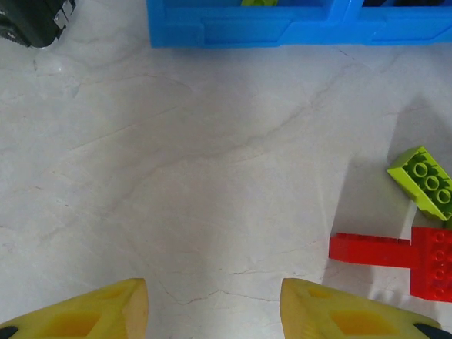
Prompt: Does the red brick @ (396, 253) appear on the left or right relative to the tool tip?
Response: right

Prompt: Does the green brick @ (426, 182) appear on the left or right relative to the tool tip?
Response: right

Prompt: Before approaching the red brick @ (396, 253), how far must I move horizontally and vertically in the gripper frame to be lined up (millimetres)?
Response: right: 153 / down: 90

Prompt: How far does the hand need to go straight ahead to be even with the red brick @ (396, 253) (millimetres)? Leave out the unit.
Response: 128

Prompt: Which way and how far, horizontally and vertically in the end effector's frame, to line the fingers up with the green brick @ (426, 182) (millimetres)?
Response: right: 195 / down: 48

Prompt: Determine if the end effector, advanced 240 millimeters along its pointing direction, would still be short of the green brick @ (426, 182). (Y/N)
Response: N

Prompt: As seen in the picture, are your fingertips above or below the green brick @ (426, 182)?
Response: below

